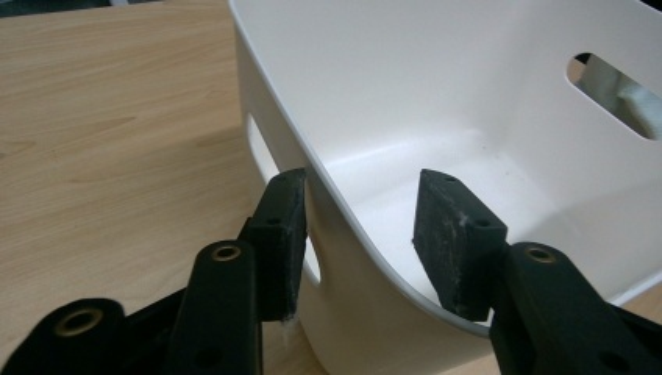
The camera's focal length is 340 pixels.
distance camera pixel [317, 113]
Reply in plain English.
Along the camera's viewing axis, pixel [317, 113] is 25.5 centimetres out.

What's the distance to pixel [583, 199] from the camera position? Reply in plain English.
The range from the camera to pixel [583, 199] is 26.4 centimetres.

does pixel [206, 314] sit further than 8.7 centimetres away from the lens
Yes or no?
No.

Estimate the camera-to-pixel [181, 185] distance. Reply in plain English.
The estimated depth of pixel [181, 185] from the camera is 25.5 centimetres.

